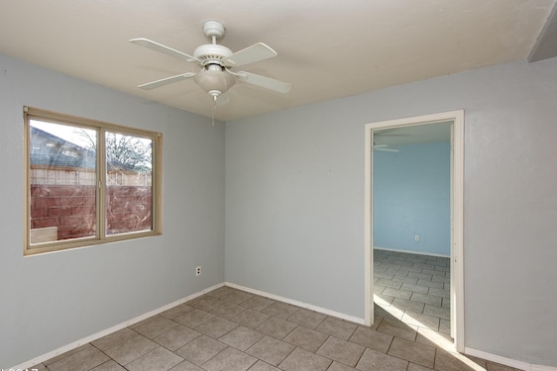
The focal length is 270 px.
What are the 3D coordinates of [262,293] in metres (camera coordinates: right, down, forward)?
(-0.23, 1.47, 3.70)

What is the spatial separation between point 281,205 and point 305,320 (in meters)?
1.36

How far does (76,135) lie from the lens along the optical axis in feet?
8.35

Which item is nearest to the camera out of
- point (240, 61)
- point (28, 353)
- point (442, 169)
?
point (240, 61)

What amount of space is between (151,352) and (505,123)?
3595mm

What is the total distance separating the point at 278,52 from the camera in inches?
79.5

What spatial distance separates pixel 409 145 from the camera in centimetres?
609

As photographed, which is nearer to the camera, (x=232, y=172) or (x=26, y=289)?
(x=26, y=289)

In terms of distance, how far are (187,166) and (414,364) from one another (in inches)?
123

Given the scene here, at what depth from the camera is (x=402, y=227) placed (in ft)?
20.2

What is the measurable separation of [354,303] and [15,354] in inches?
120

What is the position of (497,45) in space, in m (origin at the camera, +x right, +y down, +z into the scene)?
(1.56, -1.01, 1.98)

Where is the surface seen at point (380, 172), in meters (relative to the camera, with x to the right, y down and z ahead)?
(2.37, -0.31, 6.43)

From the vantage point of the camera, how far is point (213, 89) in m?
1.62

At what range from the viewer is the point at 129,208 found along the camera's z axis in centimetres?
302

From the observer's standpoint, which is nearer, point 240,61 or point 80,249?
point 240,61

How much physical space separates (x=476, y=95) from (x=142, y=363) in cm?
363

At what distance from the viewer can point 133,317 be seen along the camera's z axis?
288cm

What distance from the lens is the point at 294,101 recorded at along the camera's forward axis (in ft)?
10.5

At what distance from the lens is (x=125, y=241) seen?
2842 millimetres

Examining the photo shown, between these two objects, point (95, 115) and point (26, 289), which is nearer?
point (26, 289)

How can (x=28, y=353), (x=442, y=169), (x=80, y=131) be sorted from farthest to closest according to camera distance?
1. (x=442, y=169)
2. (x=80, y=131)
3. (x=28, y=353)

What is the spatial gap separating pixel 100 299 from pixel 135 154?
1.54 metres
